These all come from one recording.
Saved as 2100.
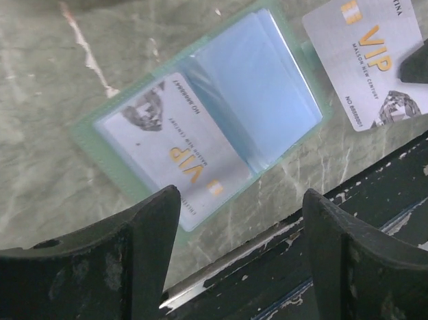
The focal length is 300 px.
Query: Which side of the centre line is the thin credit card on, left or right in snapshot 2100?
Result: Right.
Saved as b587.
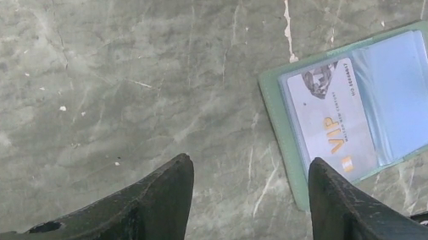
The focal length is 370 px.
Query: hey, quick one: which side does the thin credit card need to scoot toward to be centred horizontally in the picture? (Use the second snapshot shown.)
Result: Left.
